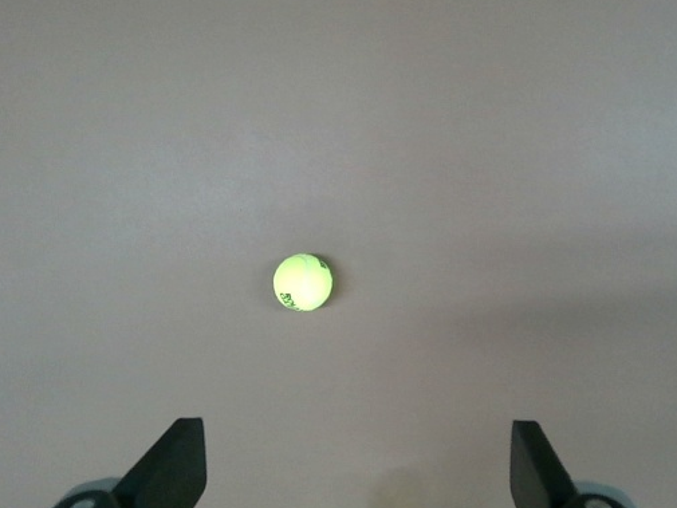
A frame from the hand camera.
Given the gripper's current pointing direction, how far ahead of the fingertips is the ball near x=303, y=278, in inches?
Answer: 17.0 in.
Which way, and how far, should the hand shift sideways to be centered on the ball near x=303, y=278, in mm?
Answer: 90 mm to the left.
